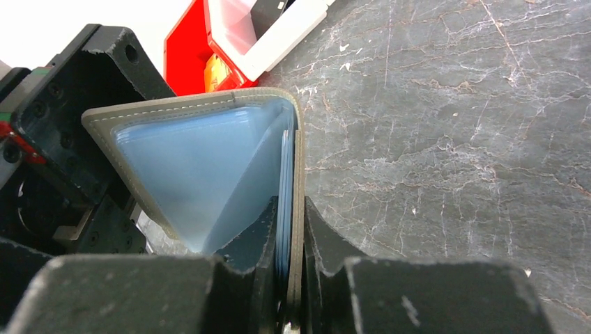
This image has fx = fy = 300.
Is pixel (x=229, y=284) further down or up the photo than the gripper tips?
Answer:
Down.
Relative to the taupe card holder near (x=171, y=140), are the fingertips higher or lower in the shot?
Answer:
Lower.
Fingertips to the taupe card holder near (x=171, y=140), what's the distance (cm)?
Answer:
6.2 centimeters.
